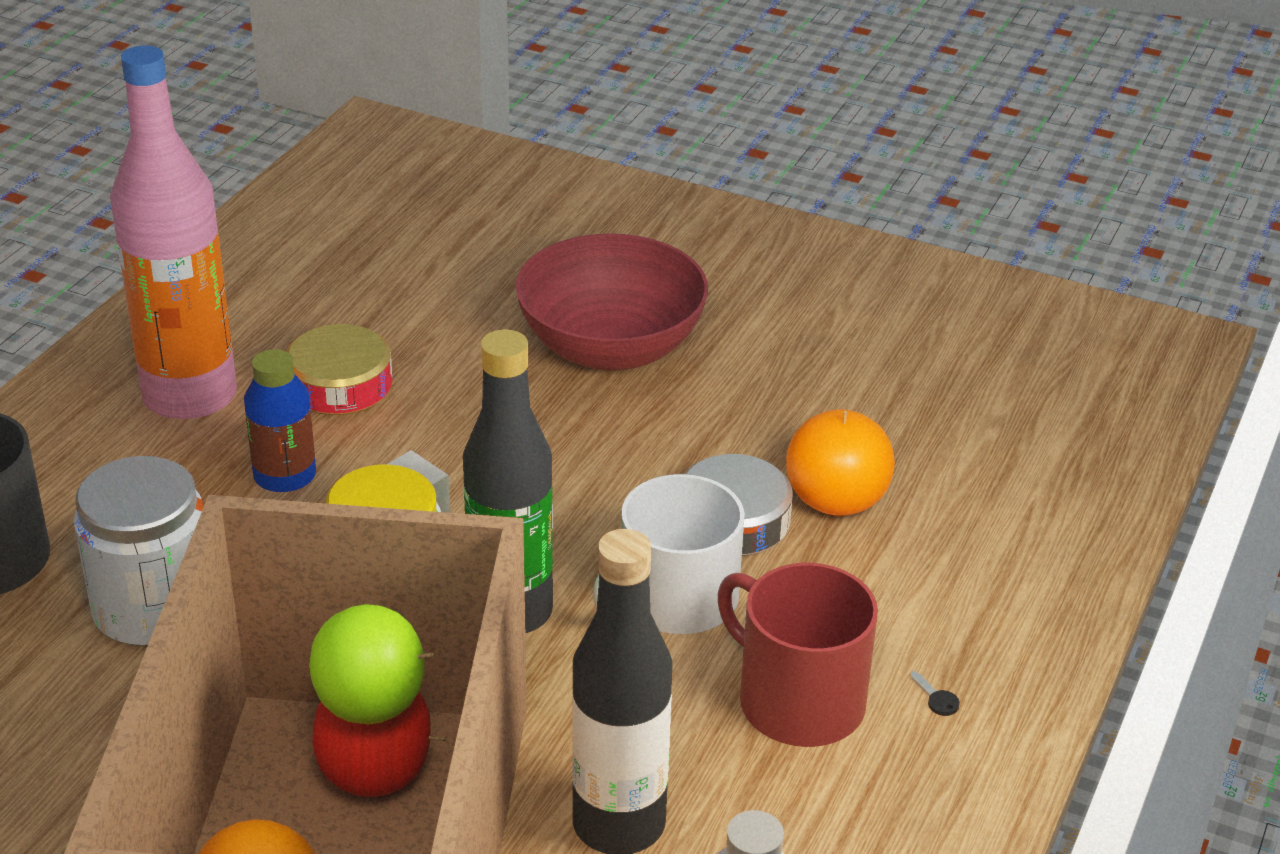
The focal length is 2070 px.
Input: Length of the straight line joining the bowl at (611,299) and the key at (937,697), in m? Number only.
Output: 0.52
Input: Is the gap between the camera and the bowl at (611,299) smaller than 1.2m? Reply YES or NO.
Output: NO
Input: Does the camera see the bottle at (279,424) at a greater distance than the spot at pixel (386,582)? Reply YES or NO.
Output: YES
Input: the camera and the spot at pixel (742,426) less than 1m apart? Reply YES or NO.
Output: NO
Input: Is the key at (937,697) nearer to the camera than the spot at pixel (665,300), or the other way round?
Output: key at (937,697)
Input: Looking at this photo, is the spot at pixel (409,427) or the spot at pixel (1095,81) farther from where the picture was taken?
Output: spot at pixel (1095,81)
